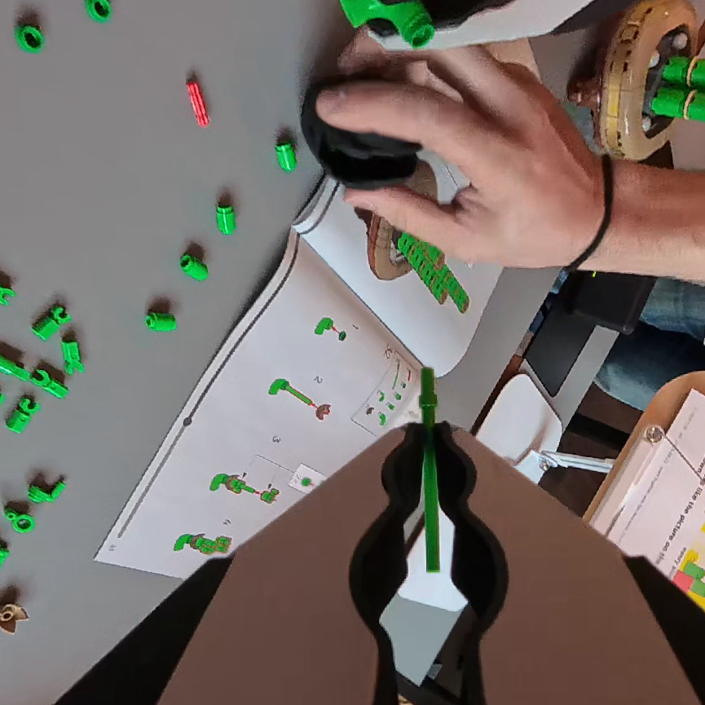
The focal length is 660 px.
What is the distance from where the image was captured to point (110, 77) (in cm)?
28.5

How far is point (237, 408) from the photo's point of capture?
1.207 ft

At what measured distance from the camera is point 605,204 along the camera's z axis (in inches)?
12.92

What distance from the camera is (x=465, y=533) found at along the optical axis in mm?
97

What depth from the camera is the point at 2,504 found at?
295 millimetres

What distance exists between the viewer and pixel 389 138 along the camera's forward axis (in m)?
0.318

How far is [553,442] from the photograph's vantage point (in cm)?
66.1

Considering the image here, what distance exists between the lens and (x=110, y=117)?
0.289 meters

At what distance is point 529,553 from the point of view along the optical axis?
9.0cm
